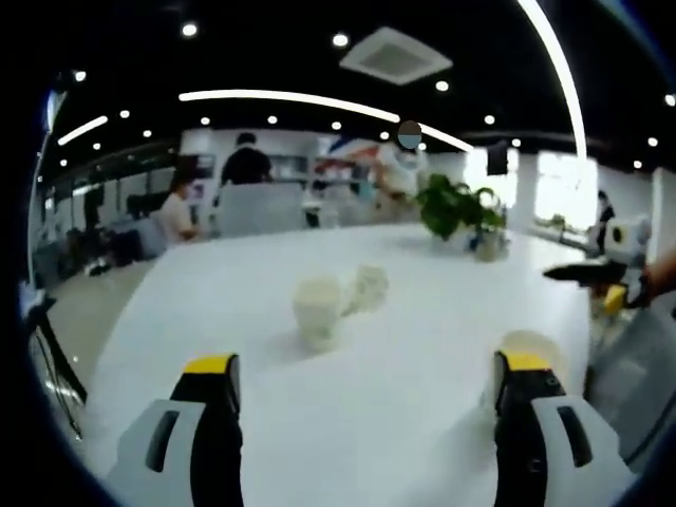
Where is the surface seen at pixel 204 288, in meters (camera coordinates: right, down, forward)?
(-0.367, 0.068, 0.433)

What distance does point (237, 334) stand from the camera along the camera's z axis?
30.2 cm

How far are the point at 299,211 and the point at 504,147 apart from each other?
1916 mm

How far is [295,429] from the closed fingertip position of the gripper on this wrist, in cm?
13.7

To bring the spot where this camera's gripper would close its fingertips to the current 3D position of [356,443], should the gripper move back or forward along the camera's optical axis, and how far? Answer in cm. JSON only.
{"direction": "forward", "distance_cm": 3.4}

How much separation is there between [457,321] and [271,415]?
0.333 m

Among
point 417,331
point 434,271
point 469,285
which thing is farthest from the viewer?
point 434,271

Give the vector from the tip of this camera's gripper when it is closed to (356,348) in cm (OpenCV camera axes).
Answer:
(-0.4, 7.4, 17.9)

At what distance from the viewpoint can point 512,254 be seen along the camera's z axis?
890 millimetres

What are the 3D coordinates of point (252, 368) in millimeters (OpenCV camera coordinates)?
(-139, 139, 242)

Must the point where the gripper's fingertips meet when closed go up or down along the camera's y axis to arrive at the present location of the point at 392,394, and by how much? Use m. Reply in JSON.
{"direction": "down", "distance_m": 0.102}

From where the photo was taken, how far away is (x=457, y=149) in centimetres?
502.7

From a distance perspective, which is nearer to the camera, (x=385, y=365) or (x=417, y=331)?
(x=385, y=365)

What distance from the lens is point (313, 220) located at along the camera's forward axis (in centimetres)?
284.1

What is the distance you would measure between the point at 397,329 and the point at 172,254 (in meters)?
0.881

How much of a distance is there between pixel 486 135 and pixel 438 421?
5638 mm

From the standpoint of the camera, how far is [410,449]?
0.150 metres

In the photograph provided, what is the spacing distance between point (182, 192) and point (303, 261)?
1882 millimetres

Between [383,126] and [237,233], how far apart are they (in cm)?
575.3

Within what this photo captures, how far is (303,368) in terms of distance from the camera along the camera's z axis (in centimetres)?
25.6

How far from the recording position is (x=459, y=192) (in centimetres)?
73.2

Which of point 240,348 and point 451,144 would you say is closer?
point 240,348

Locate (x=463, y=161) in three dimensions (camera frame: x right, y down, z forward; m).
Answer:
(2.646, -2.560, 5.006)

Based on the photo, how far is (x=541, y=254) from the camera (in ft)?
3.103

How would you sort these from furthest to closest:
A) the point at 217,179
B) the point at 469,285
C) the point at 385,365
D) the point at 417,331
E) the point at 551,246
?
the point at 217,179, the point at 551,246, the point at 469,285, the point at 417,331, the point at 385,365

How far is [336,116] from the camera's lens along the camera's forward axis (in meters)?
4.705
